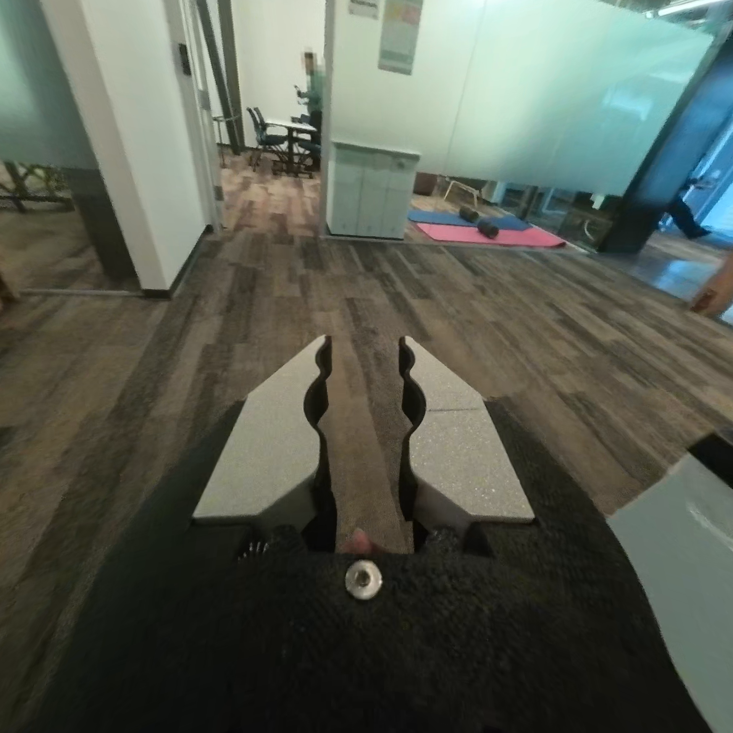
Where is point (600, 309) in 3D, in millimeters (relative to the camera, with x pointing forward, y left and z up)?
(2578, -1963, 478)

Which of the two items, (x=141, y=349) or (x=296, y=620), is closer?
(x=296, y=620)

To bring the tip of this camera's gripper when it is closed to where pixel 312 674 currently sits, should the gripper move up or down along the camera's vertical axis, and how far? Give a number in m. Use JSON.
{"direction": "down", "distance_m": 0.054}

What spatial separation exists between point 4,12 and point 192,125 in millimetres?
1126

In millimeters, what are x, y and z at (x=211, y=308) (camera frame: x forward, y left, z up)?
(1861, 937, 352)

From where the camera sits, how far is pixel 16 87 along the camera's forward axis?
139.1 cm

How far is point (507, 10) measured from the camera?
92.34 inches

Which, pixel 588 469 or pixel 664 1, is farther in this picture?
pixel 664 1

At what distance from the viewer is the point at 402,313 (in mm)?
2103

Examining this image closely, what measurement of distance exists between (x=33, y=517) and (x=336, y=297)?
1.740m

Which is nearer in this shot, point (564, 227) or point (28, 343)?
point (28, 343)

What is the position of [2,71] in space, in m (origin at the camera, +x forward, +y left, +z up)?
(1.353, 1.602, 1.296)

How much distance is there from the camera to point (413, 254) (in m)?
3.065

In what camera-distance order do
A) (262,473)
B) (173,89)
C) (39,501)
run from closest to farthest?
(262,473)
(39,501)
(173,89)

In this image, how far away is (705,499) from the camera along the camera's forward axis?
0.375m

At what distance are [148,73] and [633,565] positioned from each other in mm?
2744

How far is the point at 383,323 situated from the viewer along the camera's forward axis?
6.494 ft

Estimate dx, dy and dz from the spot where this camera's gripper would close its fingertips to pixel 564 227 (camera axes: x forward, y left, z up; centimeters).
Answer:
(421.7, -281.3, 195.9)

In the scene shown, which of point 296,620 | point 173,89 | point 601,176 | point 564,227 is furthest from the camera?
point 564,227

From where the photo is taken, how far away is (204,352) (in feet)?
5.050

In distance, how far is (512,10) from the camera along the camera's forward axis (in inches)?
92.72

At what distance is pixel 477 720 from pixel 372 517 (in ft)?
3.526

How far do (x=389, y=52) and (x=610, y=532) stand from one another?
131.57 inches

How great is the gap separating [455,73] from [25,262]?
3.456 metres

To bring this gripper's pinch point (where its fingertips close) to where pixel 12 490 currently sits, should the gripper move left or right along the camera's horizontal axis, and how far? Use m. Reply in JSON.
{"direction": "left", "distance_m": 1.084}

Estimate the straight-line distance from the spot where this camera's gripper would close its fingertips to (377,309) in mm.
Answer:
1988

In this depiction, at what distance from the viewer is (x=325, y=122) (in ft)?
8.210
